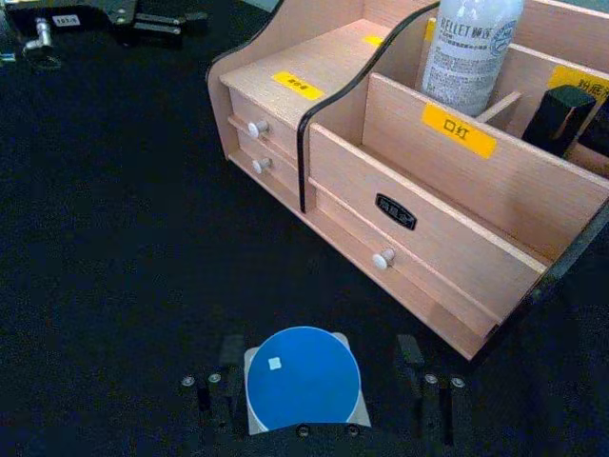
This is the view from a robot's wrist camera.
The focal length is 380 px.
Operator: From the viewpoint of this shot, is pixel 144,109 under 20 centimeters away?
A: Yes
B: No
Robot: B
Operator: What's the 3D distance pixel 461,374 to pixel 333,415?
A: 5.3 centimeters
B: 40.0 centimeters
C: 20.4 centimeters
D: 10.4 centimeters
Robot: D
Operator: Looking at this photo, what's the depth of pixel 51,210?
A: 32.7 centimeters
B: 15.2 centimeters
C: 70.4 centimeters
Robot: A
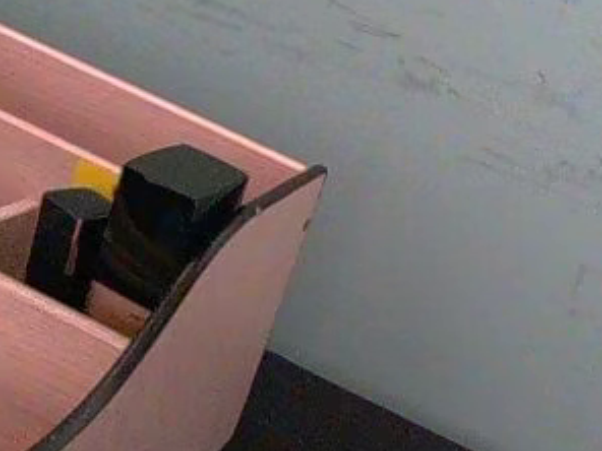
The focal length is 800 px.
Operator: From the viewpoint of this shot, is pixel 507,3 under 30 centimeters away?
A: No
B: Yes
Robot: A
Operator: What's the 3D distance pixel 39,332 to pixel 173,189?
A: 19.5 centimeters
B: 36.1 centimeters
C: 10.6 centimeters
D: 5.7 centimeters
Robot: D
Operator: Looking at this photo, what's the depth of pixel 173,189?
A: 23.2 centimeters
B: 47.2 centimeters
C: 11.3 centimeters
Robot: A
